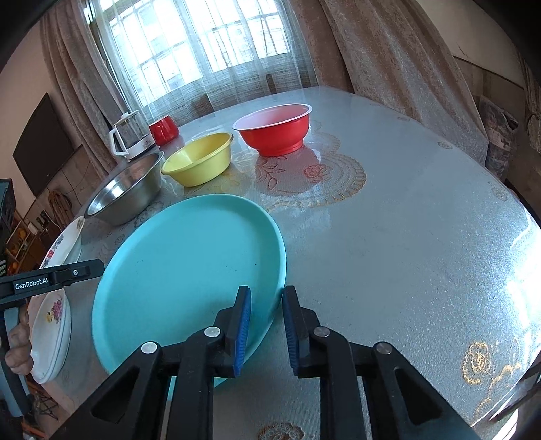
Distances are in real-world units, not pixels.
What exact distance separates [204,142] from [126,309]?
0.277 meters

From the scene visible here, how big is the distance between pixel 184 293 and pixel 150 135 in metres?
0.729

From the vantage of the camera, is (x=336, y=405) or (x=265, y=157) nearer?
(x=336, y=405)

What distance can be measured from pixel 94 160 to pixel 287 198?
58.52 inches

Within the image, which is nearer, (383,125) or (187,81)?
(383,125)

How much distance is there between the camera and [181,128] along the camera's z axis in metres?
0.709

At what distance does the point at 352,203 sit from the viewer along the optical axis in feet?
0.572

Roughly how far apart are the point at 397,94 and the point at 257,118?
0.758 meters

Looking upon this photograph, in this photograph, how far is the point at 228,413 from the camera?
0.086 meters

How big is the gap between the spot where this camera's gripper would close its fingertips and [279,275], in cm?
1.4

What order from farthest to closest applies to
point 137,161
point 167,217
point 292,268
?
point 137,161 → point 167,217 → point 292,268

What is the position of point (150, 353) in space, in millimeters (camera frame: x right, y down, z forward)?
(-43, 44, 60)

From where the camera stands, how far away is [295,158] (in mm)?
257

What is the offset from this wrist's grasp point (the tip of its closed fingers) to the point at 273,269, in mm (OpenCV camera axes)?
(4, -14, 9)

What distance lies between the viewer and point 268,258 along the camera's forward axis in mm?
147

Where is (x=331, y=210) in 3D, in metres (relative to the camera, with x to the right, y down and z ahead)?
(0.057, -0.022, 0.176)

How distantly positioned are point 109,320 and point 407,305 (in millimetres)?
251

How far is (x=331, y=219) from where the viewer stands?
168 mm

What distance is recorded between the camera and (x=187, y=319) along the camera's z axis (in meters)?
0.135

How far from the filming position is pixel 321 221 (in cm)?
17.0

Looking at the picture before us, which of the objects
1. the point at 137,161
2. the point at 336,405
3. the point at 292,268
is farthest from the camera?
the point at 137,161

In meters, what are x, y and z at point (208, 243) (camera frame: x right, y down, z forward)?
(-0.052, 0.007, 0.183)

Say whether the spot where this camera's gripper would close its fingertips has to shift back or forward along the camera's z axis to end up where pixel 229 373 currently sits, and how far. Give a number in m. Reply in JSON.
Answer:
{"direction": "back", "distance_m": 0.065}

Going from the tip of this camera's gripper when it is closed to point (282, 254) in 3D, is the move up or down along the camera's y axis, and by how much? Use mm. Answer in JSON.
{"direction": "up", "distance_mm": 24}

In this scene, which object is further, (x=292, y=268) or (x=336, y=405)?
(x=292, y=268)

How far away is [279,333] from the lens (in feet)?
0.381

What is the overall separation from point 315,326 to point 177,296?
0.383 ft
